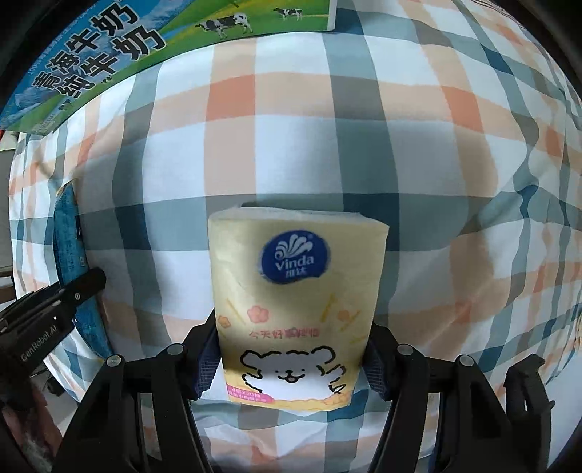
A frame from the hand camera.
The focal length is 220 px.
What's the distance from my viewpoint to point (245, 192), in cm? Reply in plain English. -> Looks like 11.4 centimetres.
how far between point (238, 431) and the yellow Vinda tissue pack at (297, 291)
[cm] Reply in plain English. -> Estimated: 15.6 centimetres.
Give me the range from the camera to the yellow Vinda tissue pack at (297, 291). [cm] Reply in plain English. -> That's 7.5 centimetres.
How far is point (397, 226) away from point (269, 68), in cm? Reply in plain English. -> Best guess: 11.9 centimetres.
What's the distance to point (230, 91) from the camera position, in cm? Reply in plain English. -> The depth is 10.8 centimetres.
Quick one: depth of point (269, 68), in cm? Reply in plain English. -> Approximately 10.4 centimetres.
